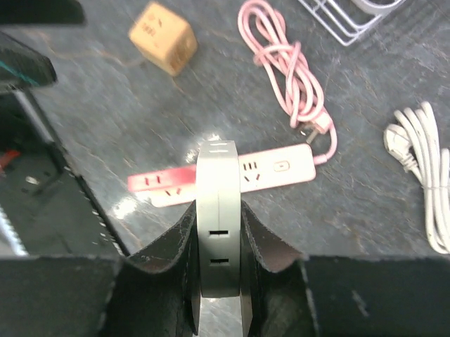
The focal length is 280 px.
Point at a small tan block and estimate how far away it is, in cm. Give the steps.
Pixel: (162, 34)
Edges: (138, 18), (190, 57)
Apparent size = sqrt((190 - 138)**2 + (57 - 18)**2) = 65 px
Real size ~ 7.7 cm
Distance = focal length * real size / apparent size = 280 * 7.7 / 65 = 33.2 cm
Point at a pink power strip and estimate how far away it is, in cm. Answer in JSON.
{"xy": [288, 165], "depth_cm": 32.2}
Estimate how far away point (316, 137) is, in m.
0.350
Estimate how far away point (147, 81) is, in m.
0.382
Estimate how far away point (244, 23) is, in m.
0.357
